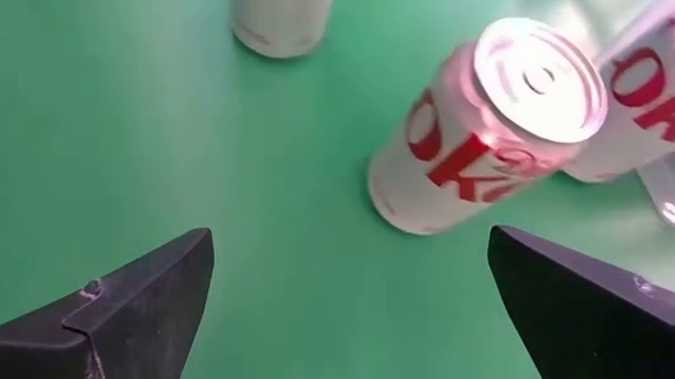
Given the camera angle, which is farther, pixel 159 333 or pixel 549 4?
pixel 549 4

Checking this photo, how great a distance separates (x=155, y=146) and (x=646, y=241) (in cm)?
33.8

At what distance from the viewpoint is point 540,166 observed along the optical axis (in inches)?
6.43

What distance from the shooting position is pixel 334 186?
0.860 ft

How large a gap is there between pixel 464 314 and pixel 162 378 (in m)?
0.206

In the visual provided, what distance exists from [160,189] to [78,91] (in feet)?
0.275

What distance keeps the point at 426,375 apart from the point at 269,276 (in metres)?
0.103

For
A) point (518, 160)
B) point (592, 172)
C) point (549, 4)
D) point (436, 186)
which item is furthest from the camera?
point (549, 4)

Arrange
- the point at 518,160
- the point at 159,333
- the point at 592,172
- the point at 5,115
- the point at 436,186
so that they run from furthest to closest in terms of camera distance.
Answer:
the point at 592,172 > the point at 5,115 > the point at 436,186 > the point at 518,160 > the point at 159,333

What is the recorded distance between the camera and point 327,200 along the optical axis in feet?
0.846

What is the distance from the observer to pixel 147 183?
23.7cm

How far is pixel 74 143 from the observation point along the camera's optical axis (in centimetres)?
23.6

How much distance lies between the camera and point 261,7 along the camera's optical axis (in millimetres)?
244

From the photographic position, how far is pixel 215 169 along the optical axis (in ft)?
0.817

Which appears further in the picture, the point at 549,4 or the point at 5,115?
the point at 549,4

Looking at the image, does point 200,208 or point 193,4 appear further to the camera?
point 193,4

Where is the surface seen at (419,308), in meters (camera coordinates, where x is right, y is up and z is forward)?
(0.048, -0.069, 0.246)

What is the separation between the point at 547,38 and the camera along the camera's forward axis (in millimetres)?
172

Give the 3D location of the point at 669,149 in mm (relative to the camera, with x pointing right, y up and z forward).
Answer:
(193, 23, 245)

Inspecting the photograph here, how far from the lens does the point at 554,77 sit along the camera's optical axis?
0.165 meters

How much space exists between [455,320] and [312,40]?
0.671ft

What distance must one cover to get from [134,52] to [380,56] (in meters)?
0.171

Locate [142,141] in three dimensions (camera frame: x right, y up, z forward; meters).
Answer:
(-0.118, 0.029, 0.245)
